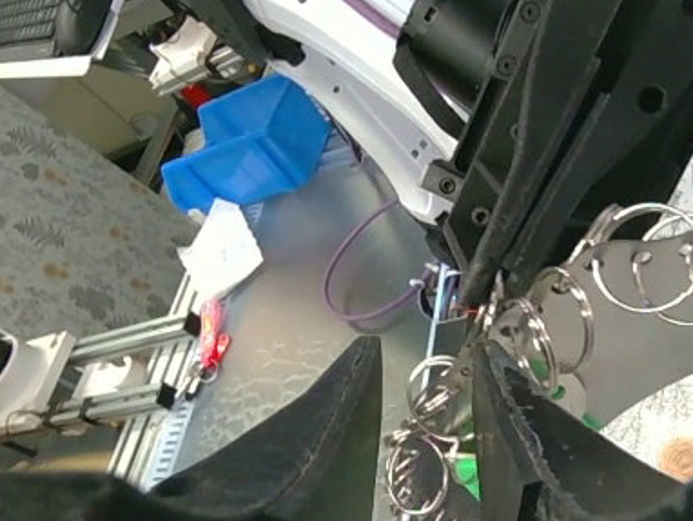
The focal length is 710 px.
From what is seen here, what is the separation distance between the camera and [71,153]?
97.69 inches

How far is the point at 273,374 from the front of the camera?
85.6 cm

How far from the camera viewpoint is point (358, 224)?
3.043ft

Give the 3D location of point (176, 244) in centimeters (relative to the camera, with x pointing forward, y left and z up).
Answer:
(266.2, 60.6, 5.9)

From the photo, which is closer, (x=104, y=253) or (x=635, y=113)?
(x=635, y=113)

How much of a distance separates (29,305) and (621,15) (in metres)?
2.270

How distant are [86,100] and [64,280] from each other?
35.62 inches

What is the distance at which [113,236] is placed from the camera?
2490 mm

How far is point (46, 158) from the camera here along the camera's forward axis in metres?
2.413

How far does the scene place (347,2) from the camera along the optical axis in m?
0.406

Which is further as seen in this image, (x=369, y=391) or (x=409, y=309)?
(x=409, y=309)

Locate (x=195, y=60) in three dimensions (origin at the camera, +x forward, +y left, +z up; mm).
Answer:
(1510, 309, 412)

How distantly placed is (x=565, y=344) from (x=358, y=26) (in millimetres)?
311

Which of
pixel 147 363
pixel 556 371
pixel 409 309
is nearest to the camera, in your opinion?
pixel 556 371

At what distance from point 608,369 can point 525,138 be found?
0.065m

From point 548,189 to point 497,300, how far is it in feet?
0.117

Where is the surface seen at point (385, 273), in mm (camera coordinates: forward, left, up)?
(841, -48, -15)

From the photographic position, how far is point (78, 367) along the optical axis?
1.123 metres

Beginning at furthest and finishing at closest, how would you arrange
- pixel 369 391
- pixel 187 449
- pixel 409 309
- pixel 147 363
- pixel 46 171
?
pixel 46 171 → pixel 147 363 → pixel 187 449 → pixel 409 309 → pixel 369 391

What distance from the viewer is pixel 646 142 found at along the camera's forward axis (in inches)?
8.26

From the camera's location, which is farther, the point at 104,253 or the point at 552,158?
the point at 104,253

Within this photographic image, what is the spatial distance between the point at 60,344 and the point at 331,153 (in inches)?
19.66

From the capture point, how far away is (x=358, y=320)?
819mm
